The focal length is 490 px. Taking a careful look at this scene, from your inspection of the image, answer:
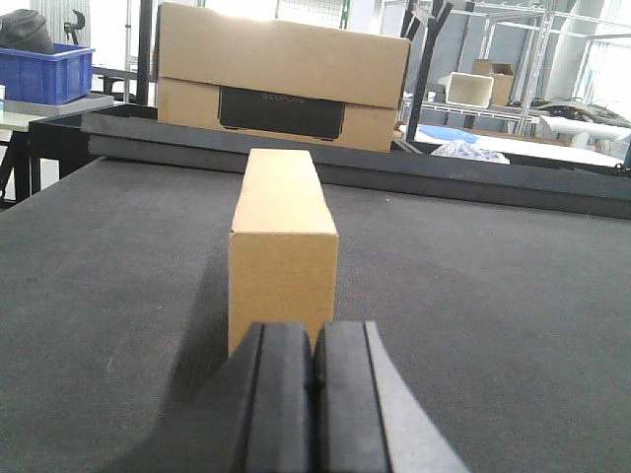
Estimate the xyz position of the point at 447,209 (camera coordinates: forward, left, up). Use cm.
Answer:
(92.8, -26.7, 2.0)

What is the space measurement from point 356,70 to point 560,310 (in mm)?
582

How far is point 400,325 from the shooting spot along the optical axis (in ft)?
1.584

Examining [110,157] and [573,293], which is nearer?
[573,293]

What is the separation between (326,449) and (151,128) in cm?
92.2

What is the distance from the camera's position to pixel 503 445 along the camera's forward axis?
344 mm

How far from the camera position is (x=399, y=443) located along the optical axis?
77 millimetres

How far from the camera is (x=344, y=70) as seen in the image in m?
0.946

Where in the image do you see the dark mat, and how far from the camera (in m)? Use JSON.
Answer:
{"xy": [493, 296], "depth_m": 0.582}

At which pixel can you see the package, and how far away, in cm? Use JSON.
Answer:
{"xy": [283, 251], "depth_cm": 27.6}

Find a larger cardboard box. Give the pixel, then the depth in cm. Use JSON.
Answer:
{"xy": [286, 79], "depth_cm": 94.0}

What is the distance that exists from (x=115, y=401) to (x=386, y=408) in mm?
297

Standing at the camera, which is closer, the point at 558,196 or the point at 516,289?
the point at 516,289

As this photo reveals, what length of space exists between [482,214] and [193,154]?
1.854 ft

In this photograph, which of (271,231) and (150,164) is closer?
(271,231)

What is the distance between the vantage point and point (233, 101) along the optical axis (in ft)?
3.112

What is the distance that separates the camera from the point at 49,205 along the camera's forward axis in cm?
67.6

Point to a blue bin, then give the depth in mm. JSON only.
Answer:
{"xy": [44, 71], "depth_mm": 1494}

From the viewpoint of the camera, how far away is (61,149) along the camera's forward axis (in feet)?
4.374

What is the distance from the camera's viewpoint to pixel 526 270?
67.7cm

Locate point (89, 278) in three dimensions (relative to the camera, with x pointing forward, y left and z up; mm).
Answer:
(489, 217, -58)
